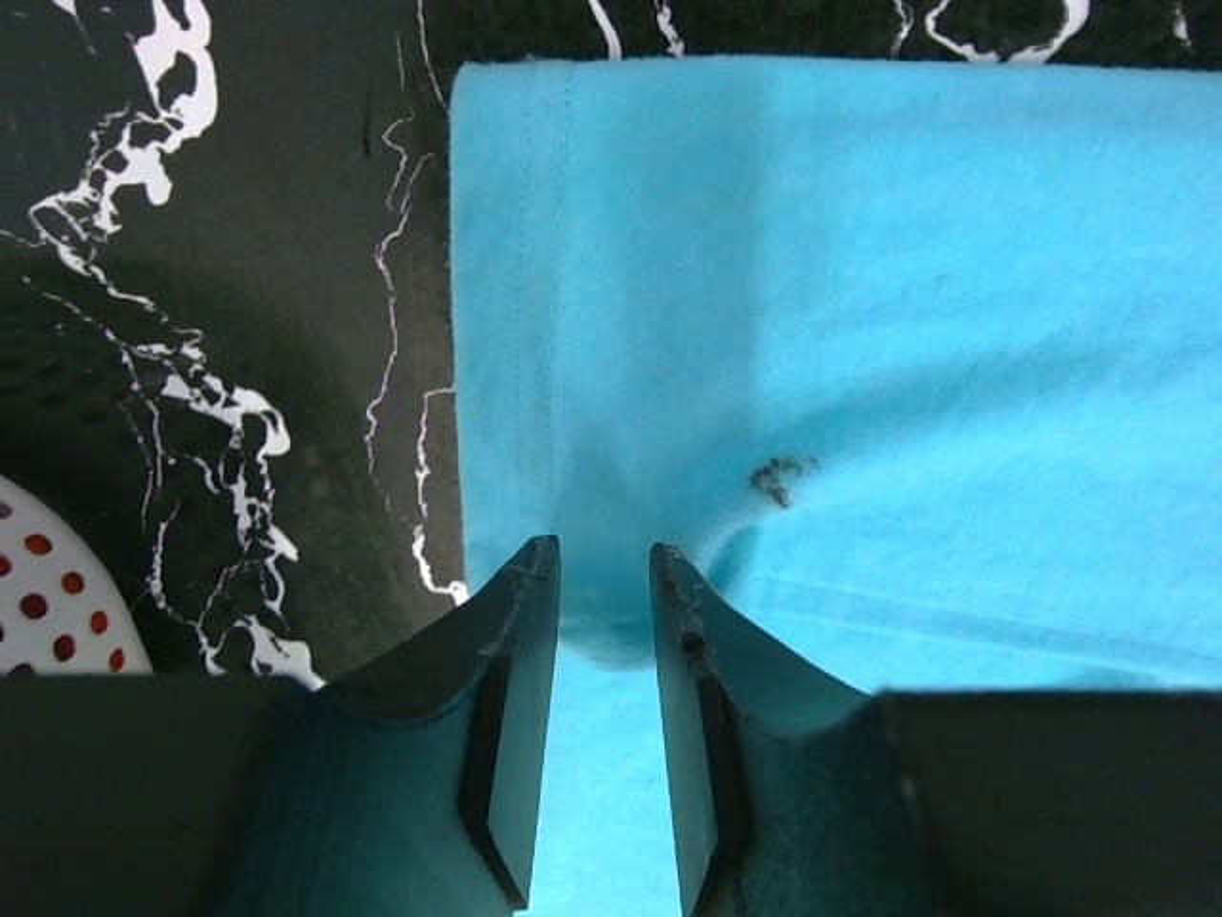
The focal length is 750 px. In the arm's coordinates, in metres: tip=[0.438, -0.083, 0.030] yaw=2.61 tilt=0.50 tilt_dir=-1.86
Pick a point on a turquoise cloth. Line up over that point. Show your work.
Turquoise cloth: at (854, 333)
Going straight down, the gripper lands at: (611, 538)
Error right in the picture ≈ 0.045 m
Error up in the picture ≈ 0.046 m
Picture right, in the arm's axes = (cos(yaw), sin(yaw)) = (cos(2.61), sin(2.61)) = (-0.862, 0.507)
Picture up, in the arm's axes = (-sin(yaw), cos(yaw)) = (-0.507, -0.862)
Move = error right · picture right + error up · picture up = 0.045 · (-0.862, 0.507) + 0.046 · (-0.507, -0.862) = (-0.062, -0.017) m
New position = tip + move = (0.438, -0.083) + (-0.062, -0.017) = (0.376, -0.100) m
Length of the move = √((-0.062)² + (-0.017)²) = 0.064 m
Lined up before moving (within 0.02 m)? 0.064 ≥ 0.02, so no
